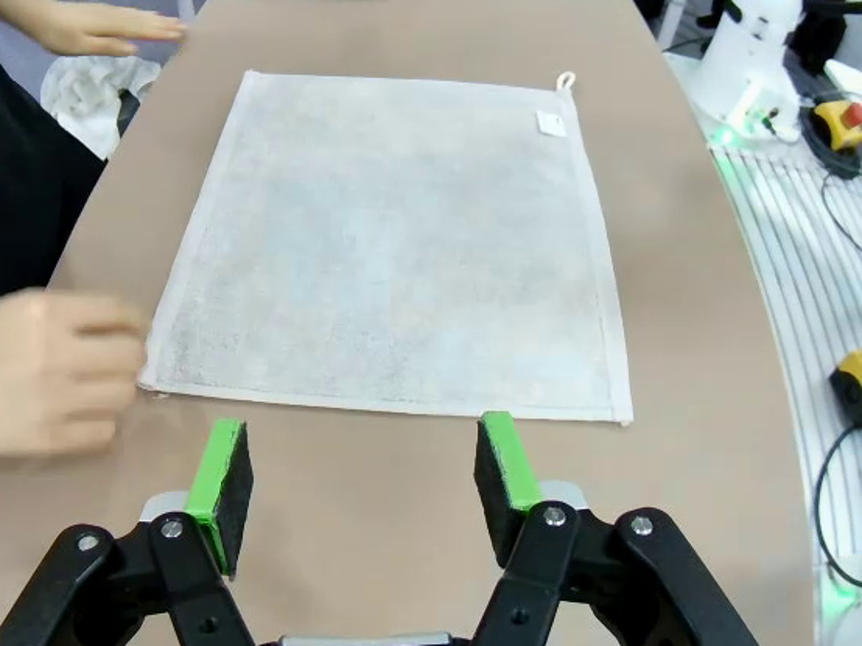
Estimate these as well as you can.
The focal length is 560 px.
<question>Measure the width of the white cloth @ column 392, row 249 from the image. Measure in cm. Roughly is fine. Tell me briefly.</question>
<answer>Roughly 34 cm.</answer>
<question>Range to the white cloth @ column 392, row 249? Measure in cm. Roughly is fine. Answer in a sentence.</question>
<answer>The white cloth @ column 392, row 249 sits about 43 cm away.</answer>
